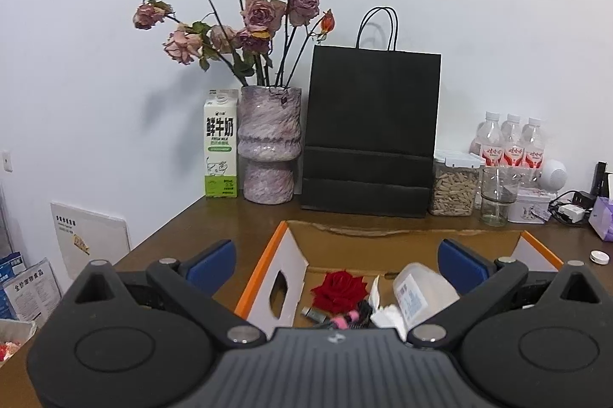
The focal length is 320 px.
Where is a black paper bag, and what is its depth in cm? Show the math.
Position in the image: (369, 134)
Edges: (364, 214), (375, 50)
Apparent span = sqrt((375 - 364)^2 + (214 - 50)^2) = 164 px
Real span: about 32.5 cm
Depth = focal length * real span / apparent span = 320 * 32.5 / 164 = 63.4 cm
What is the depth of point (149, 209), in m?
0.792
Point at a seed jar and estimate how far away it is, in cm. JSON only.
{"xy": [452, 185], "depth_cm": 61.9}
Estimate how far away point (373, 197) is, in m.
0.624
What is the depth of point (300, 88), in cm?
63.3
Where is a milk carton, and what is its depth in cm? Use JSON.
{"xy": [221, 144], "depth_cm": 64.1}
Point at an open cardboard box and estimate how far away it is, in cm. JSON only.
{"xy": [293, 261], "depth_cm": 36.1}
